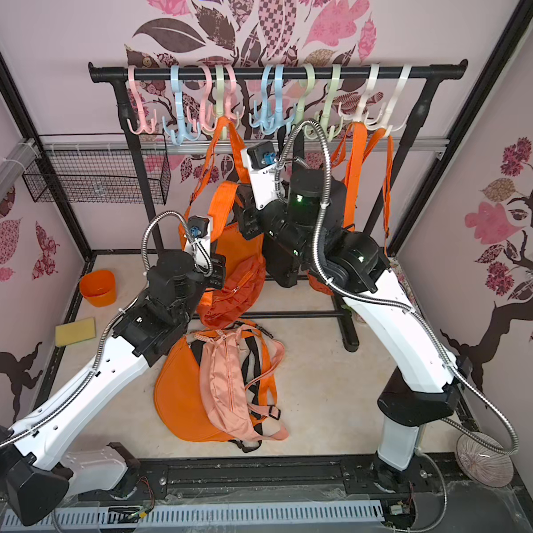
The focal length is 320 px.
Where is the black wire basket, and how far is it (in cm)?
(140, 176), 71.6 cm
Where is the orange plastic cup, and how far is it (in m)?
(94, 284), 1.126 m
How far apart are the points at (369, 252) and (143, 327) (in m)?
0.341
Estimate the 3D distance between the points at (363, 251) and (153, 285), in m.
0.299
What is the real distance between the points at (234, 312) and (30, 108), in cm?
77.8
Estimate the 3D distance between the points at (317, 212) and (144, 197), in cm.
48.7
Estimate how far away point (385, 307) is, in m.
0.420
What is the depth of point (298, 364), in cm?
93.8
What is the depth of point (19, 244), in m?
0.866
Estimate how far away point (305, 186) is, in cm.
39.6
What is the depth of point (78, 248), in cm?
119.9
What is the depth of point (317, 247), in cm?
41.2
